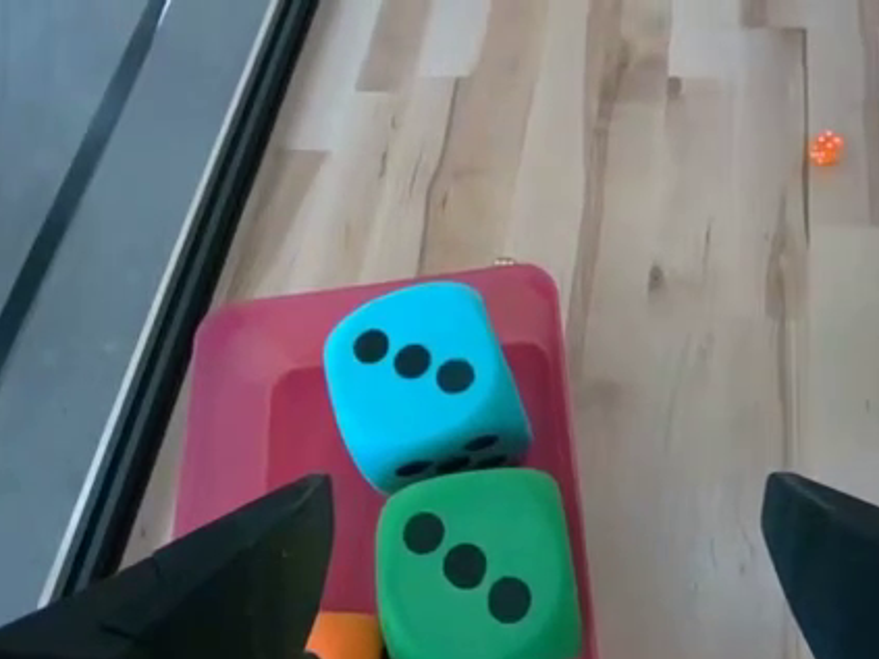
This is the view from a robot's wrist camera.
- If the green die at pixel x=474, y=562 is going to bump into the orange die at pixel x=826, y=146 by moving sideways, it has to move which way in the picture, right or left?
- Right
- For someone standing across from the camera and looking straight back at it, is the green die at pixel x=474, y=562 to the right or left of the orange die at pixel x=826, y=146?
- Right
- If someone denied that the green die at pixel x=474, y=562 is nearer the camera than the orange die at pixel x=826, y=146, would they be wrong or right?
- Wrong
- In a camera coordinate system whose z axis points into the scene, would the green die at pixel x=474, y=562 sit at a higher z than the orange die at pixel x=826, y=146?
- No
